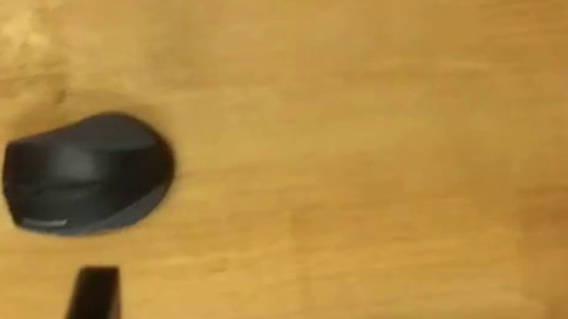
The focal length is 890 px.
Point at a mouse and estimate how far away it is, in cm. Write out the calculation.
Pixel: (85, 170)
Endpoints: (7, 203), (173, 150)
Size in pixels = √((173 - 7)² + (203 - 150)²) = 174 px
True size ≈ 10.2 cm
Depth = focal length · true size / size in pixels = 890 · 10.2 / 174 = 52.2 cm
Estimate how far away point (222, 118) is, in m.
0.54
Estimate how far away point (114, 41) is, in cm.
52.9
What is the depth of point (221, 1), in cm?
52.7
